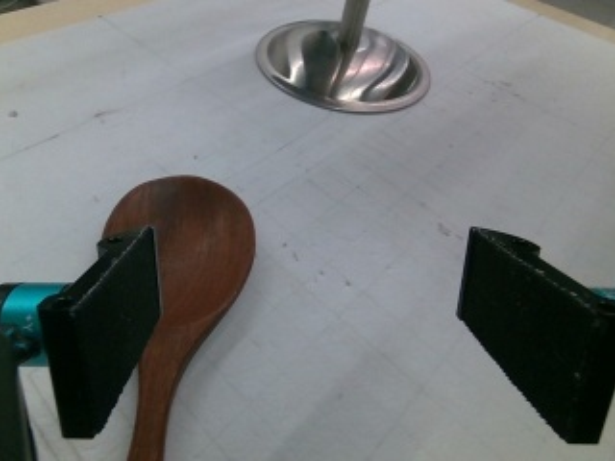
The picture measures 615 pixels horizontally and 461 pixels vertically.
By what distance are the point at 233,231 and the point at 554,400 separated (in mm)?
160

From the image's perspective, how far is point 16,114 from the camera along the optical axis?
0.257m

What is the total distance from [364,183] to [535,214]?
11.0 cm

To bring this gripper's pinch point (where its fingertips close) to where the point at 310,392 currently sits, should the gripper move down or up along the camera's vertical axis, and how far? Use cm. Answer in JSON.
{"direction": "down", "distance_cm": 6.3}

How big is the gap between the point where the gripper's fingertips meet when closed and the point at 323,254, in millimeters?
114

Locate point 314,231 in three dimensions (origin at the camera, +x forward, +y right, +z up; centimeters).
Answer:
(23.6, 0.3, -0.1)

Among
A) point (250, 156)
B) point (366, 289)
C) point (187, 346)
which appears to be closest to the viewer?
point (187, 346)

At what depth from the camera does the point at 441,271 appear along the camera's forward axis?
9.17 inches

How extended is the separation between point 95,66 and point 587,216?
0.363m

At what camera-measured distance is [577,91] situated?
0.396 metres

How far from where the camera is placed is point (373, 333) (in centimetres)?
20.1

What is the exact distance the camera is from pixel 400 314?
0.211 metres

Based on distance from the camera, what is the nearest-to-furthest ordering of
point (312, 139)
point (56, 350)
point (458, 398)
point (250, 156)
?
point (56, 350) < point (458, 398) < point (250, 156) < point (312, 139)

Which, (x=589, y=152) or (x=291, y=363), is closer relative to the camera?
(x=291, y=363)

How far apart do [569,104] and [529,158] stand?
10.6cm

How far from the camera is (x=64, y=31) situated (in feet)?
1.079

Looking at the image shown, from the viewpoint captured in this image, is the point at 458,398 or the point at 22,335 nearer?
the point at 22,335

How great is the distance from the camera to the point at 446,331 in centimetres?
20.9

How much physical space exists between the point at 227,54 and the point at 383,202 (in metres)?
0.193

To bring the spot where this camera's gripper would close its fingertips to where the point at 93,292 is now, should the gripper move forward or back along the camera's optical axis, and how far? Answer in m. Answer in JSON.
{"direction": "back", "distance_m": 0.045}

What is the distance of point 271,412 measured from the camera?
0.169 meters

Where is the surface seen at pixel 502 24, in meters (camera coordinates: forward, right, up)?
(0.474, 0.212, 0.227)

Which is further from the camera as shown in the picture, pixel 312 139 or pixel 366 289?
pixel 312 139

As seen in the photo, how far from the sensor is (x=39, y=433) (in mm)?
147

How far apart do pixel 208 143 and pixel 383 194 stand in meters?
0.118

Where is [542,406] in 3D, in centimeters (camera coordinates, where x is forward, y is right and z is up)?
(8.0, 4.3, -3.2)

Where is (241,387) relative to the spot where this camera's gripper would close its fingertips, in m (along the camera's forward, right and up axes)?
(0.061, -0.028, -0.060)
